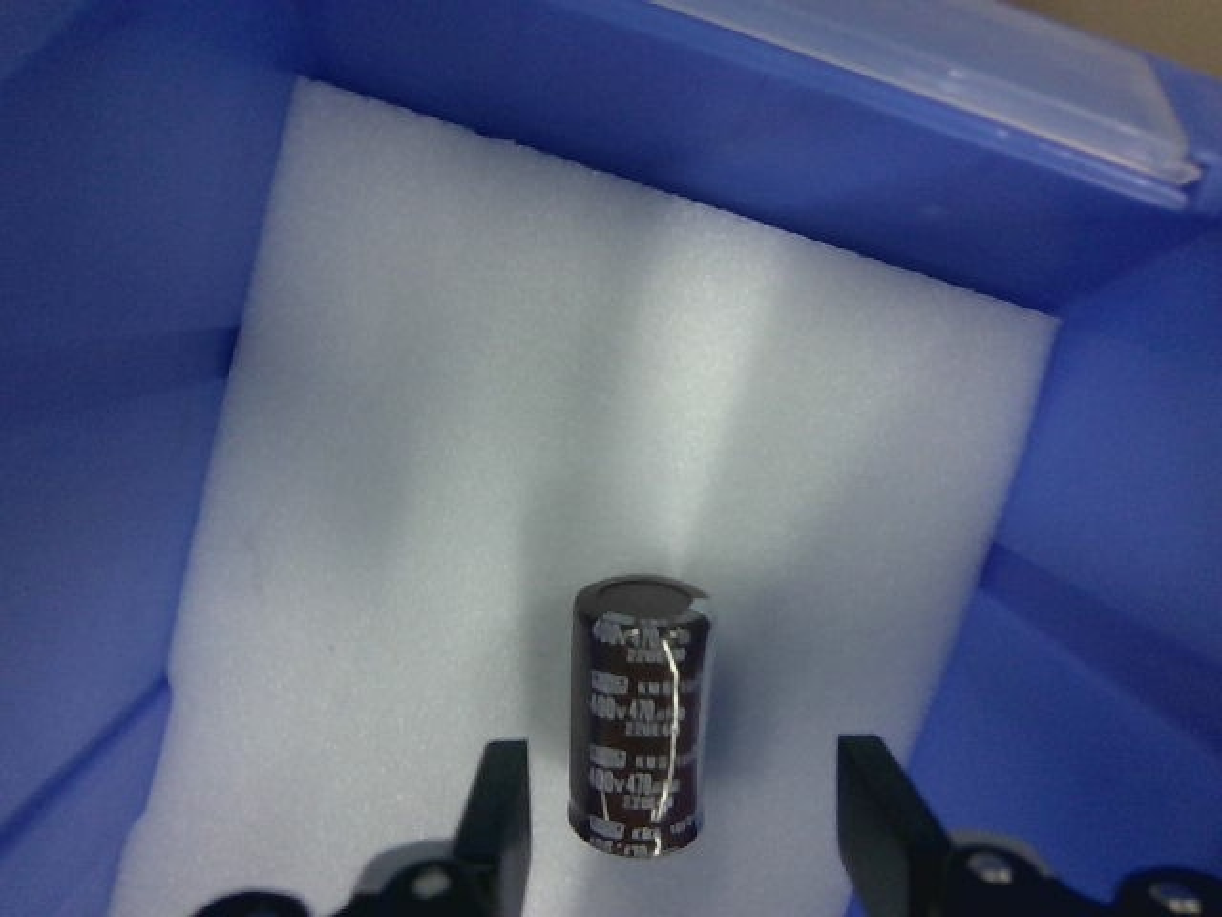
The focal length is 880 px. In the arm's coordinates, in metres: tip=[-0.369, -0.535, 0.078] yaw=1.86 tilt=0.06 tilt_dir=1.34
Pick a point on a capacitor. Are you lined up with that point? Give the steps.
Capacitor: at (642, 629)
Spot straight below the gripper: (662, 706)
Error right in the image ≈ -0.004 m
Error up in the image ≈ 0.018 m
Image right, in the arm's axes = (cos(yaw), sin(yaw)) = (cos(1.86), sin(1.86)) = (-0.285, 0.958)
Image up, in the arm's axes = (-sin(yaw), cos(yaw)) = (-0.958, -0.285)
Move = error right * image right + error up * image up = -0.004 * (-0.285, 0.958) + 0.018 * (-0.958, -0.285) = (-0.016, -0.009) m
Goal = tip + move = (-0.369, -0.535) + (-0.016, -0.009) = (-0.385, -0.544) m
Distance to move = sqrt((-0.016)^2 + (-0.009)^2) = 0.018 m
Lined up (within 0.02 m)? 0.018 < 0.02, so yes
